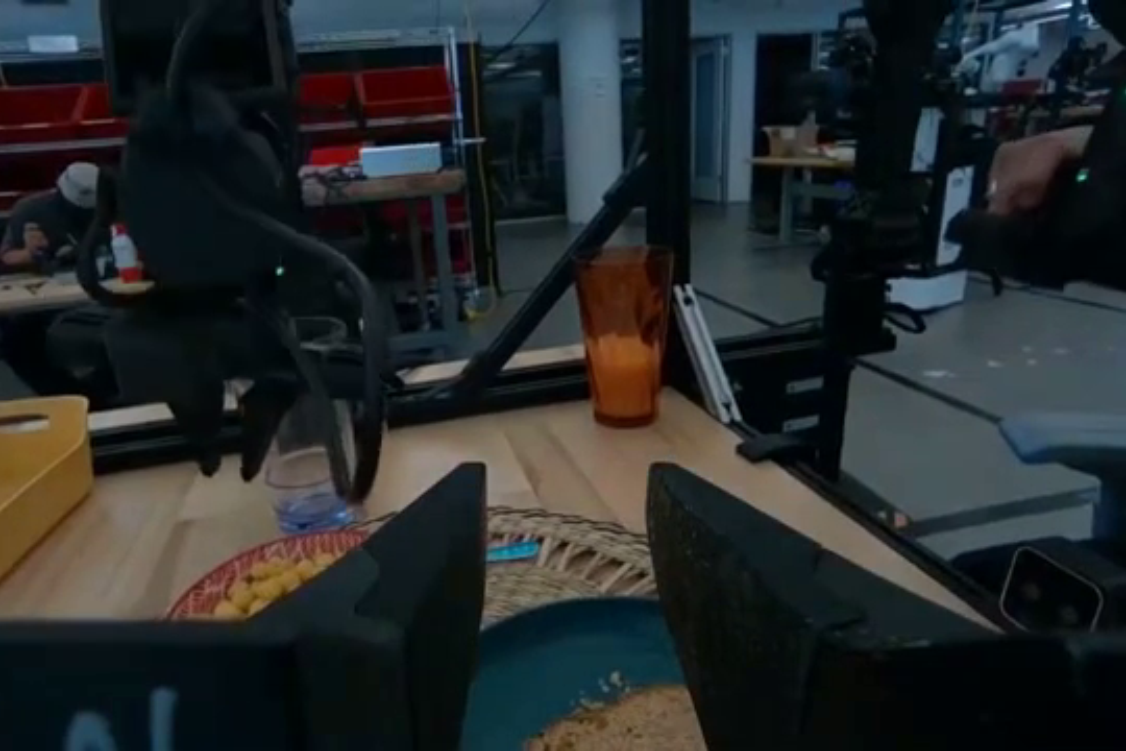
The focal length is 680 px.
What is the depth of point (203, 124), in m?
0.260
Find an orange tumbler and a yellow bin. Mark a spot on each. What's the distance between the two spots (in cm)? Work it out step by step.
Orange tumbler: pixel (622, 272), depth ≈ 59.3 cm
Yellow bin: pixel (9, 466), depth ≈ 57.6 cm
Difference in the image plane ≈ 55.6 cm
Depth difference = 59.3 − 57.6 = 1.7 cm
Straight-line distance = √(difference in the image plane² + depth difference²) = √(55.6² + 1.7²) = 55.6 cm
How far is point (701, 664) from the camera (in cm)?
8.5
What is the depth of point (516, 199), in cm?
493.5
